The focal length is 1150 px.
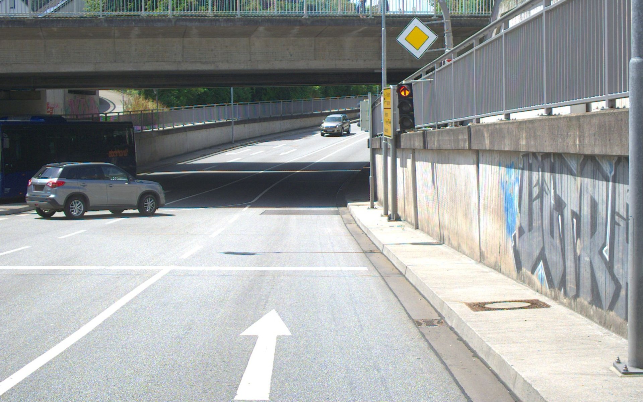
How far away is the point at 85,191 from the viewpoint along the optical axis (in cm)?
3246

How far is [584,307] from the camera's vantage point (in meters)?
10.5

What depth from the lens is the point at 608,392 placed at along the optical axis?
715 centimetres

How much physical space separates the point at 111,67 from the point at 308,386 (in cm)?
3561

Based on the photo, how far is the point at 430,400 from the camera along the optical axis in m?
7.75

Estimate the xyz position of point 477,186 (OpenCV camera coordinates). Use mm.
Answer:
(2367, -154, 17145)

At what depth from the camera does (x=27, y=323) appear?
11.3m

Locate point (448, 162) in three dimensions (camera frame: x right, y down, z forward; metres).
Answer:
(2.37, -0.63, 20.97)

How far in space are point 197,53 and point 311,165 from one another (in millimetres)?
24199

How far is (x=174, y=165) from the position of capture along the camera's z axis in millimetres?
67669

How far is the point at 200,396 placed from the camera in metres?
7.82

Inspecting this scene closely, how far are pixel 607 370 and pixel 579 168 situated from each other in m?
3.20

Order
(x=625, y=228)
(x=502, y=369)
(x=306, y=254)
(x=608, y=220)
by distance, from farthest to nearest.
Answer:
(x=306, y=254) > (x=608, y=220) > (x=625, y=228) > (x=502, y=369)

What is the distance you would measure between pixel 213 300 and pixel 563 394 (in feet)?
22.7

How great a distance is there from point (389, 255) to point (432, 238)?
8.52 feet

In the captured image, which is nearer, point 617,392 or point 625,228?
point 617,392

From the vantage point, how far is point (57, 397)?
772 centimetres

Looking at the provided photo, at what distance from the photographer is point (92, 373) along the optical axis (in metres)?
8.51

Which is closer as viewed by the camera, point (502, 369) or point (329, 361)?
point (502, 369)

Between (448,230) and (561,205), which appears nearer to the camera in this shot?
(561,205)

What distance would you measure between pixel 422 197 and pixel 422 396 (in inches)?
687

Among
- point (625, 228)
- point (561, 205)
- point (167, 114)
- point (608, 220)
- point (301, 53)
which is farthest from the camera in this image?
point (167, 114)

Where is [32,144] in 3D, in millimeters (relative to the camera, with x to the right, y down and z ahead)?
(-10391, -1904, 41650)
